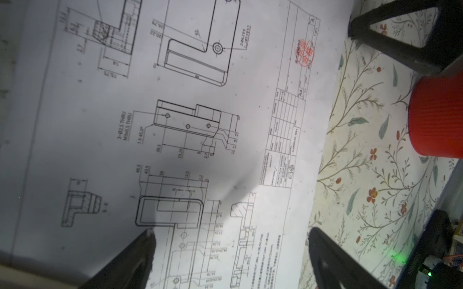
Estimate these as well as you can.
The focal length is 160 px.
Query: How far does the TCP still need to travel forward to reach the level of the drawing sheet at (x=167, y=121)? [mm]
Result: 39mm
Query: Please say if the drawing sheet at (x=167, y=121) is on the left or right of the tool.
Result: left
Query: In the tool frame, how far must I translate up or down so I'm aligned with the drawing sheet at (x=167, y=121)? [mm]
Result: up by 53mm
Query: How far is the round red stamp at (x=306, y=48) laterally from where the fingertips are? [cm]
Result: right by 6.8cm
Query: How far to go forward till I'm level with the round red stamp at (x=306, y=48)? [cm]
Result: 10.2cm
